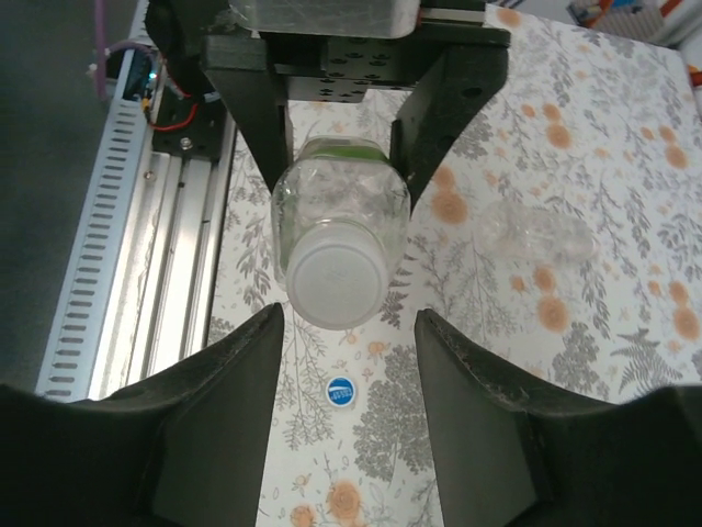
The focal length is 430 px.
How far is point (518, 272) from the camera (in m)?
0.510
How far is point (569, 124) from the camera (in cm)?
61.5
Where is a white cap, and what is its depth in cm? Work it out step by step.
Location: (337, 280)
Edges: (337, 223), (337, 329)
Apparent size = 329 - 223 = 106 px
Actual size ≈ 3.4 cm
Depth = focal length · actual size / apparent size = 430 · 3.4 / 106 = 13.8 cm
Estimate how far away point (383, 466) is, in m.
0.403
